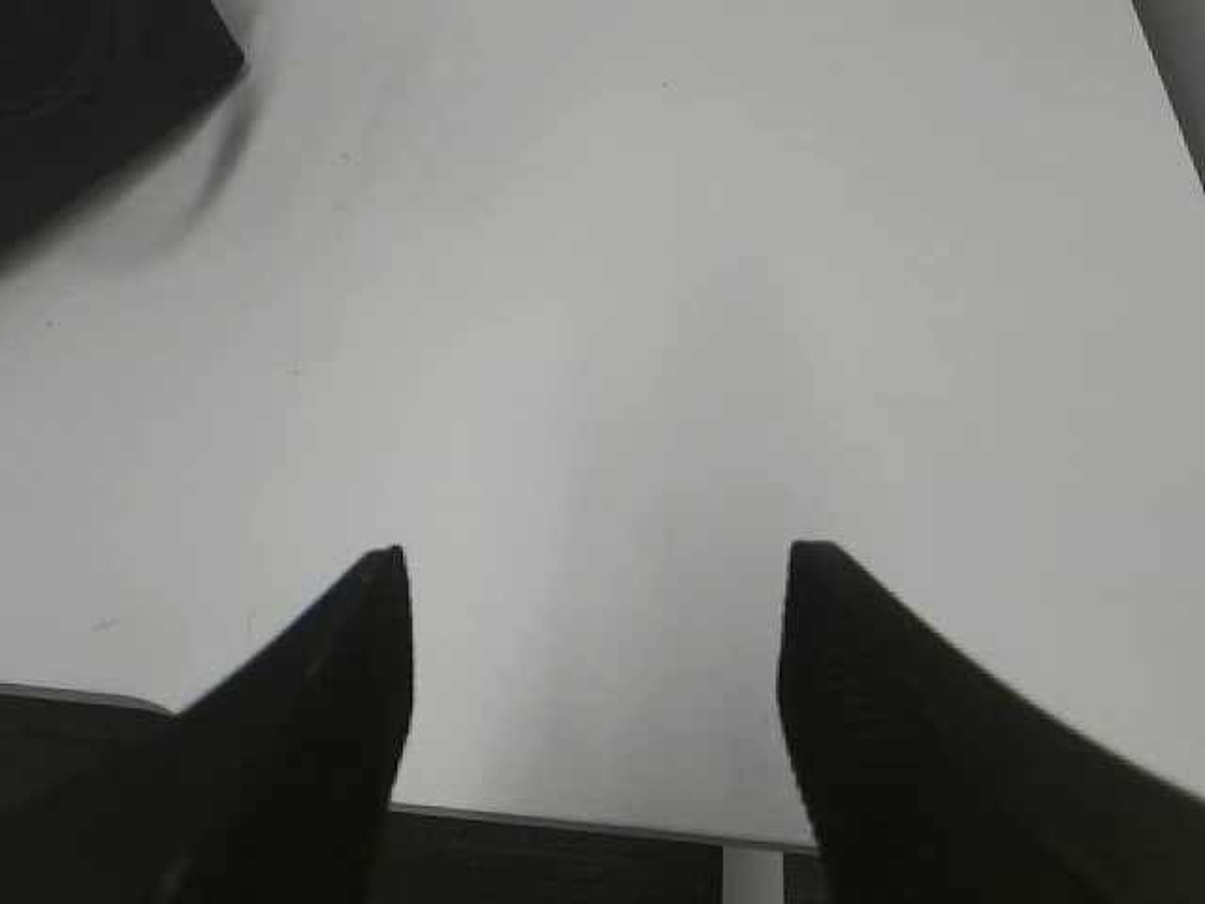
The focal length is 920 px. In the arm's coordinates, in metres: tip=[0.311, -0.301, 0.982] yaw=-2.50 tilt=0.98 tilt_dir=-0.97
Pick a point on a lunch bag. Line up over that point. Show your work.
Lunch bag: pixel (95, 78)
Going straight down, the gripper lands at: (548, 839)
Offset right in the picture ≈ -0.186 m
Offset up in the picture ≈ 0.270 m
Picture right, in the arm's axes = (cos(yaw), sin(yaw)) = (cos(-2.50), sin(-2.50)) = (-0.801, -0.598)
Picture up, in the arm's axes = (-sin(yaw), cos(yaw)) = (0.598, -0.801)
Move = offset right × picture right + offset up × picture up = -0.186 × (-0.801, -0.598) + 0.270 × (0.598, -0.801) = (0.310, -0.105) m
Goal = tip + move = (0.311, -0.301) + (0.310, -0.105) = (0.621, -0.406) m
Distance to move = √(0.310² + (-0.105)²) = 0.327 m
Lined up already (within 0.02 m)? 0.327 ≥ 0.02, so no
